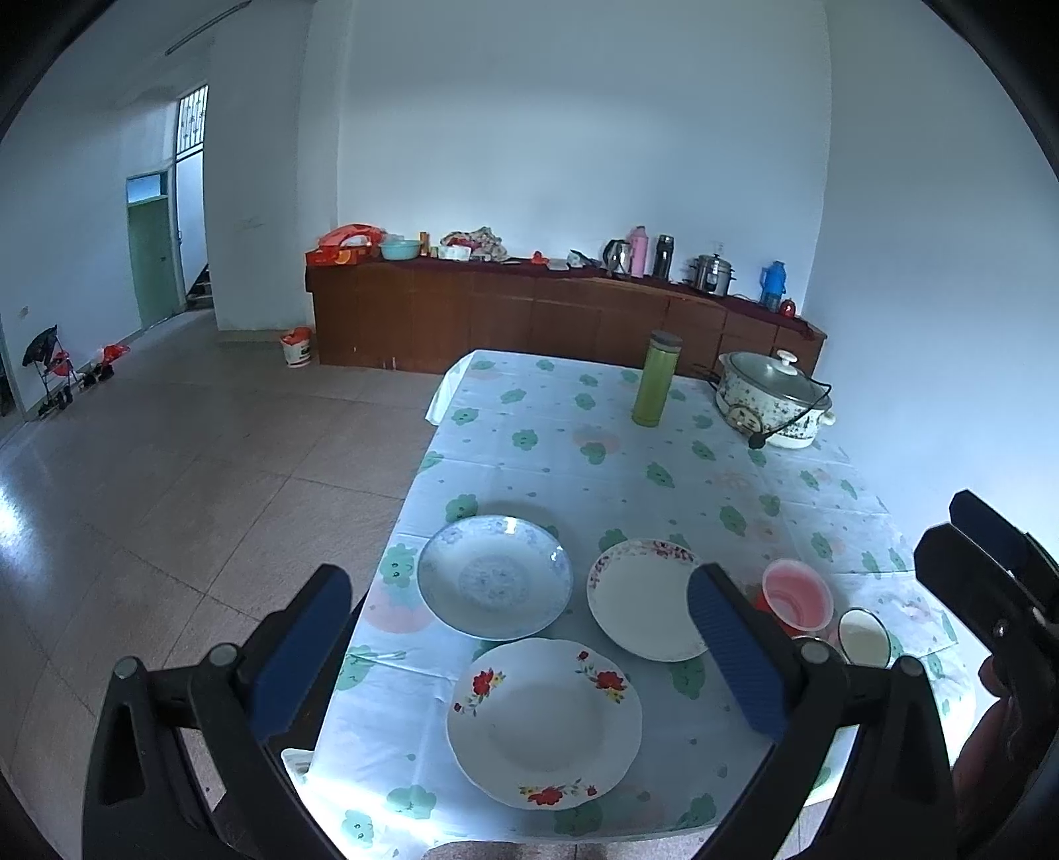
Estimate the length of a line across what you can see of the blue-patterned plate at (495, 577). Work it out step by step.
True size ≈ 17.9 cm
Edge pixels: (416, 578), (573, 578)
Size in pixels = 573 - 416 = 157 px
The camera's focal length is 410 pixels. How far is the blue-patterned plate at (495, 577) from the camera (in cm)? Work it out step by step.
Depth = focal length × true size / size in pixels = 410 × 17.9 / 157 = 46.7 cm
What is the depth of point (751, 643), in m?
0.071
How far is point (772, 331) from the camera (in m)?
2.219
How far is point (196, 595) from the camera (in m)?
1.155
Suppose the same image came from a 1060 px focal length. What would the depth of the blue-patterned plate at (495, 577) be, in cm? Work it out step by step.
Depth = focal length × true size / size in pixels = 1060 × 17.9 / 157 = 120.9 cm
